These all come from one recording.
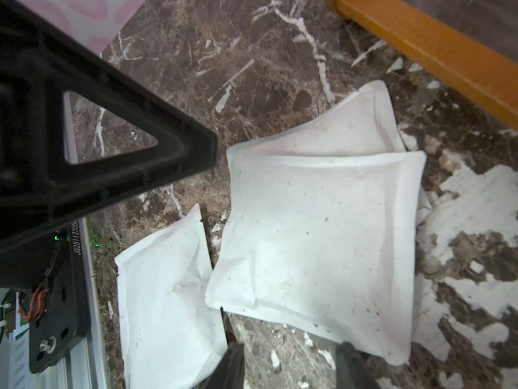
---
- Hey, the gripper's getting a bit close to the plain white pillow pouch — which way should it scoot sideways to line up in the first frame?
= left
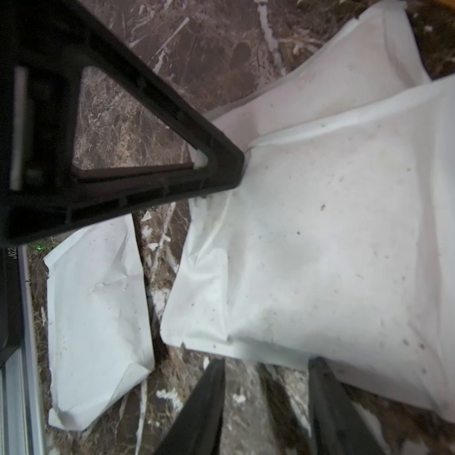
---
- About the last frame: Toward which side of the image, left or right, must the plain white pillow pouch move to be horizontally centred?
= left
